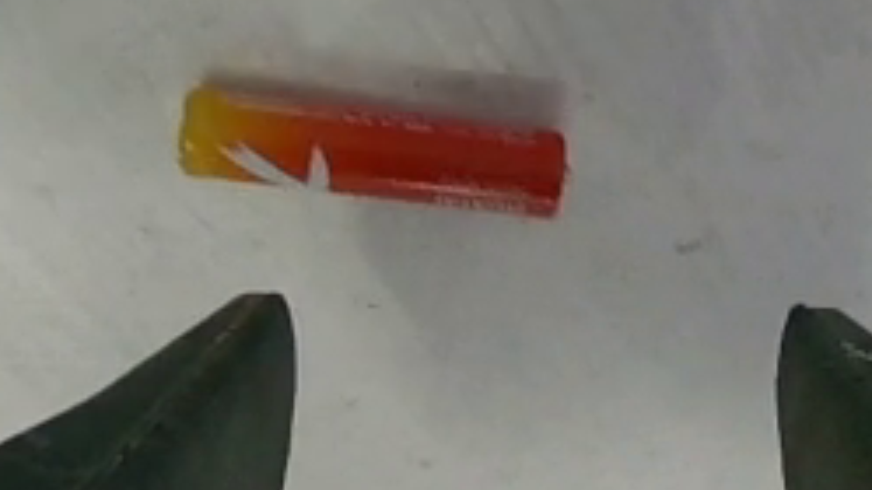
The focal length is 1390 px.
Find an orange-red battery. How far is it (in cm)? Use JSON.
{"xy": [264, 134], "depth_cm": 15.4}
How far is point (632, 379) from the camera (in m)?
0.19
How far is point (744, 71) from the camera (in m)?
0.16
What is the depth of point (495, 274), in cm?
17.8
